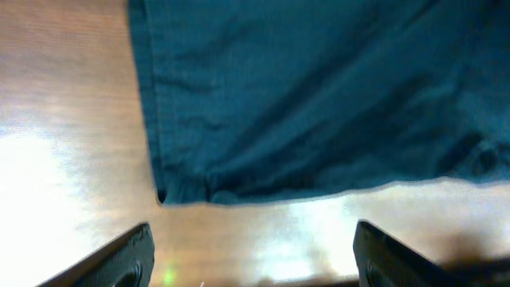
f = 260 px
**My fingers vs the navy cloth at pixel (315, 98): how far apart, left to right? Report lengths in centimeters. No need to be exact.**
5 centimeters to the right

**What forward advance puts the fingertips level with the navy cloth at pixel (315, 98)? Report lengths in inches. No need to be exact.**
5 inches

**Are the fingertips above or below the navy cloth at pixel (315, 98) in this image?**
below

